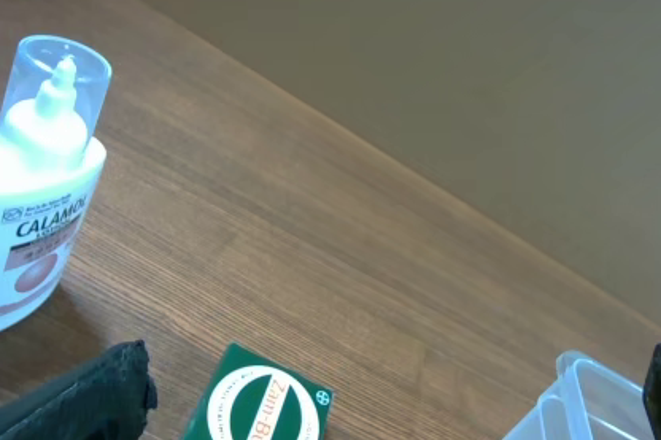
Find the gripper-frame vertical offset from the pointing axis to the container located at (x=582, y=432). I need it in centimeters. down by 13.9
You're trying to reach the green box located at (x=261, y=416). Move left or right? left
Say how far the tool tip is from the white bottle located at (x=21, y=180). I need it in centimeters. 16.9
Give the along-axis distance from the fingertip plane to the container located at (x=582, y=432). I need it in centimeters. 9.6
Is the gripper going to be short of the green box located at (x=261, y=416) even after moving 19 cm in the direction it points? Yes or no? No.
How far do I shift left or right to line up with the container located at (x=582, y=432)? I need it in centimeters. right by 8.6
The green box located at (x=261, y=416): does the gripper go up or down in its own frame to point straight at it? down
